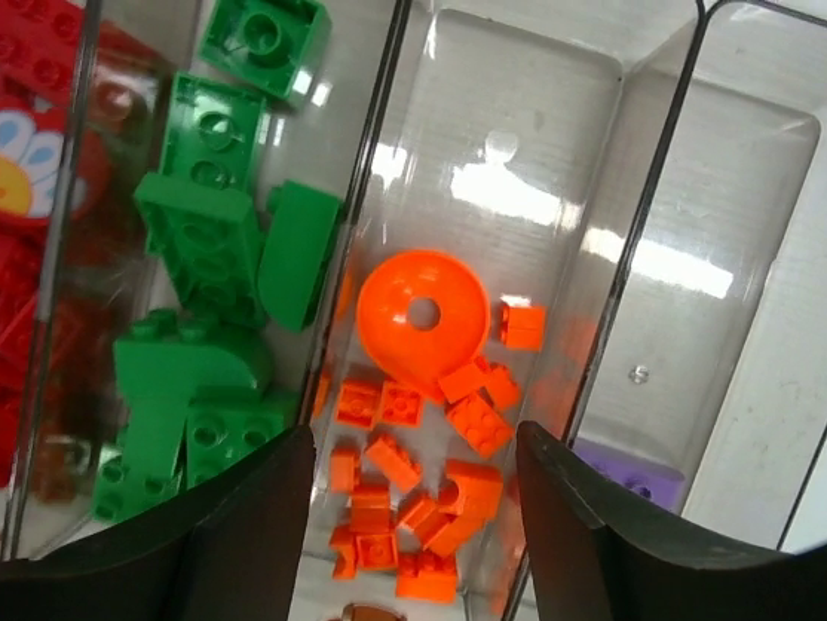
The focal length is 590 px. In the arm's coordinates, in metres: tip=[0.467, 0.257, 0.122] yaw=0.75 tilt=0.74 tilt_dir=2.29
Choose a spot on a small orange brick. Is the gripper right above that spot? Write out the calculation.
Small orange brick: pixel (383, 452)
Spot straight below the gripper: (416, 390)
Gap right in the image ≈ -0.014 m
Gap up in the image ≈ -0.027 m
Image right, in the arm's axes = (cos(yaw), sin(yaw)) = (cos(0.75), sin(0.75)) = (0.732, 0.682)
Image up, in the arm's axes = (-sin(yaw), cos(yaw)) = (-0.682, 0.732)
Move = gap right × image right + gap up × image up = -0.014 × (0.732, 0.682) + (-0.027) × (-0.682, 0.732) = (0.008, -0.029) m
New position = tip + move = (0.467, 0.257) + (0.008, -0.029) = (0.475, 0.228) m
Distance to move = √(0.008² + (-0.029)²) = 0.030 m
Lined up (within 0.02 m)? 0.030 ≥ 0.02, so no
